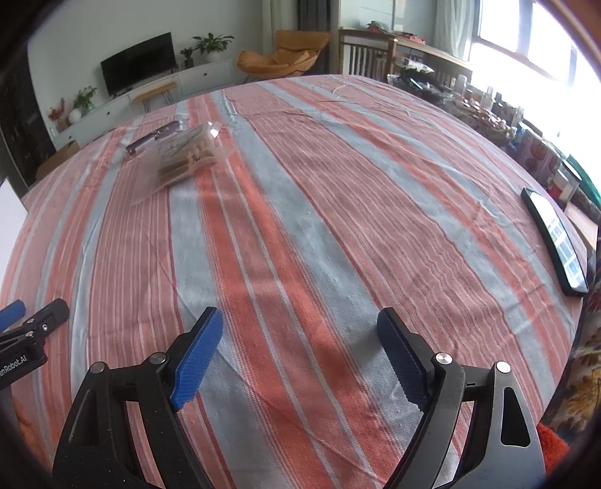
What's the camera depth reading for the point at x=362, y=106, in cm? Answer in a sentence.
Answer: The camera sees the point at x=362, y=106 at a depth of 35.9 cm.
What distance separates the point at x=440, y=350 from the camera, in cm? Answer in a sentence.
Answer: In this image, the depth of the point at x=440, y=350 is roughly 11.5 cm.
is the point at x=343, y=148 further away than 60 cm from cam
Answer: no
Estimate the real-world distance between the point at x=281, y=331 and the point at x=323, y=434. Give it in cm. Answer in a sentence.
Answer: The point at x=323, y=434 lies at a distance from the point at x=281, y=331 of about 6.4 cm.
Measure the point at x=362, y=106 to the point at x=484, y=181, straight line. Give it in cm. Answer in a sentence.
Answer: The distance from the point at x=362, y=106 to the point at x=484, y=181 is 25.1 cm.
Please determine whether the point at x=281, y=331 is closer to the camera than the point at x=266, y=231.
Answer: yes
